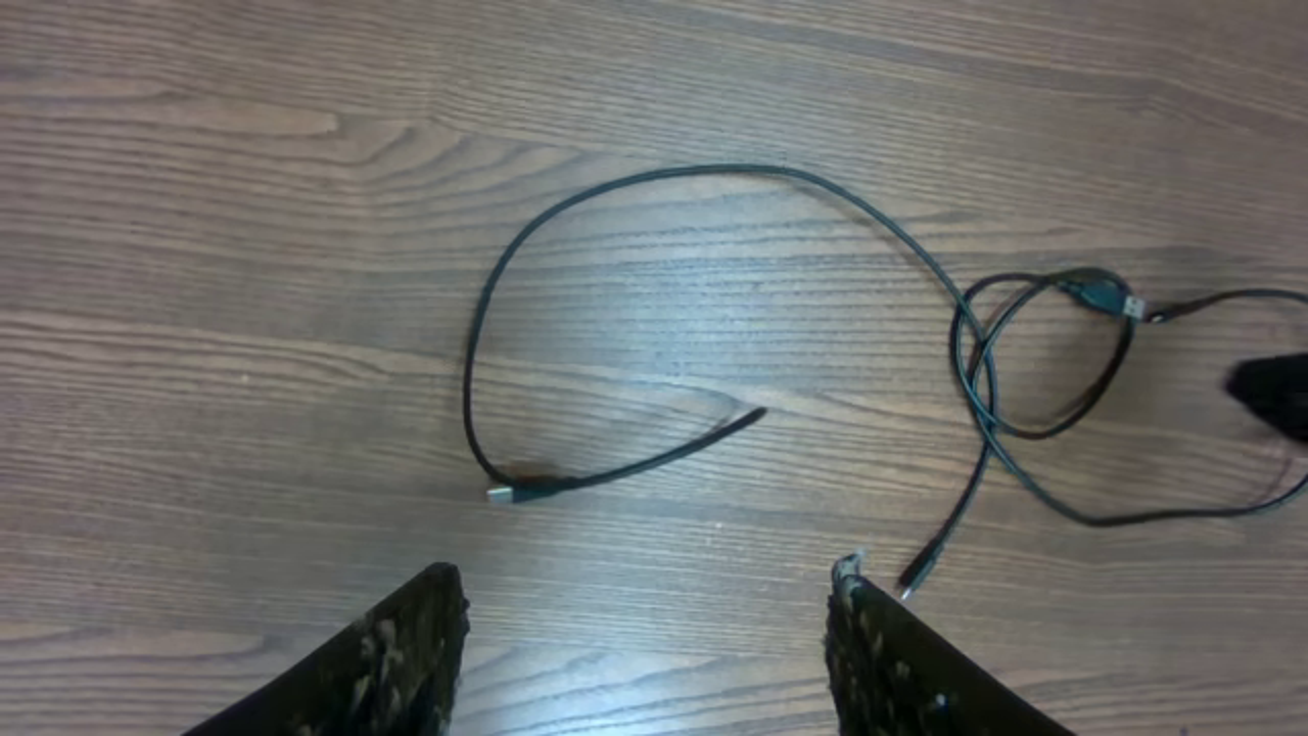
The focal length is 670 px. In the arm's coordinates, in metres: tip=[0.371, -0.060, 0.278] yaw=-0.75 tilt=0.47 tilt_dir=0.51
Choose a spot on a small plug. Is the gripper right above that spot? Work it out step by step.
Small plug: pixel (509, 491)
Where the gripper would land: (575, 422)
Offset right in the picture ≈ -0.037 m
Offset up in the picture ≈ -0.038 m
Picture right, in the arm's axes = (cos(yaw), sin(yaw)) = (cos(-0.75), sin(-0.75)) = (0.732, -0.682)
Picture up, in the arm's axes = (-sin(yaw), cos(yaw)) = (0.682, 0.732)
Move = offset right × picture right + offset up × picture up = -0.037 × (0.732, -0.682) + (-0.038) × (0.682, 0.732) = (-0.053, -0.003) m
Target = tip + move = (0.371, -0.060) + (-0.053, -0.003) = (0.318, -0.063) m
Length of the move = √((-0.053)² + (-0.003)²) = 0.053 m
Lined up (within 0.02 m)? 0.053 ≥ 0.02, so no
